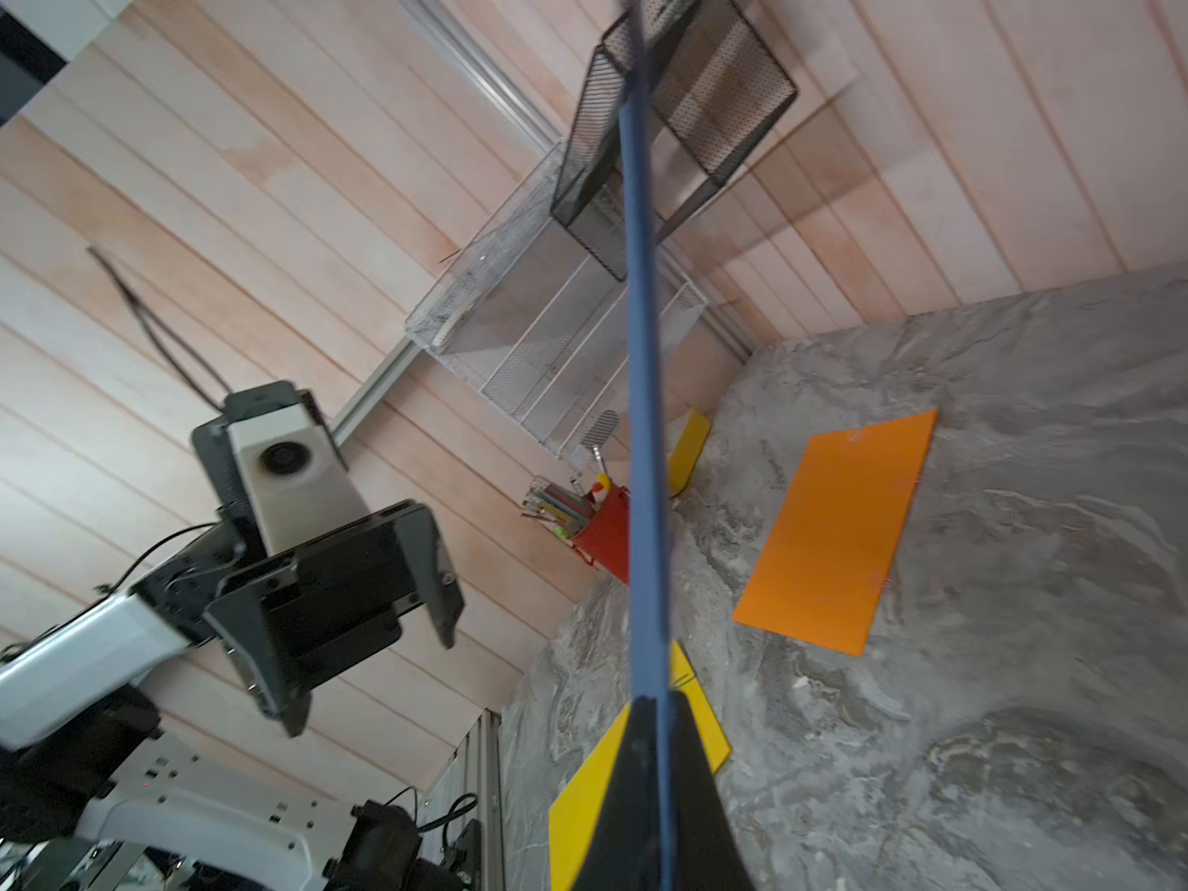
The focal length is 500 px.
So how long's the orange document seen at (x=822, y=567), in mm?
approximately 213 millimetres

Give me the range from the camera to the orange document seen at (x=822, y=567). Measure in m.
approximately 0.435 metres

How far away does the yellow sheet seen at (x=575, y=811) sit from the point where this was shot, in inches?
approximately 19.4 inches

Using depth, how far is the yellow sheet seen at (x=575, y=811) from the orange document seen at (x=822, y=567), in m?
approximately 0.334 metres

